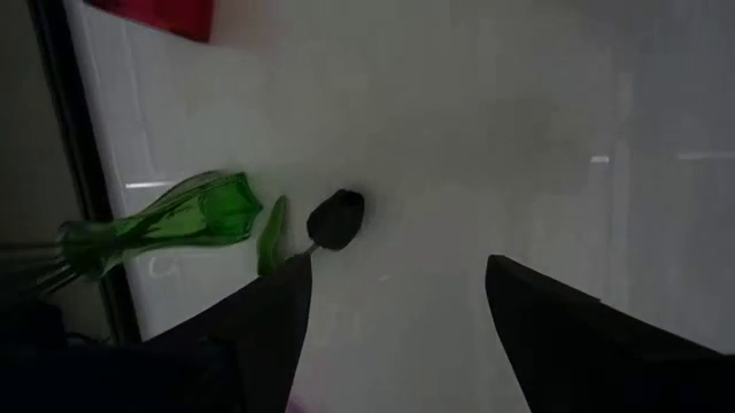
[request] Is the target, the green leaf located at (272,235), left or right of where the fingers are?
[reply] For the green leaf located at (272,235), it's left.
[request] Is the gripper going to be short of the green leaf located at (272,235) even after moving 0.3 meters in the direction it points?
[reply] Nope
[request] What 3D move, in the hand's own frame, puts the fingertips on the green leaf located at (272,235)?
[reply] It's 0.089 meters left, 0.066 meters down and 0.178 meters forward.
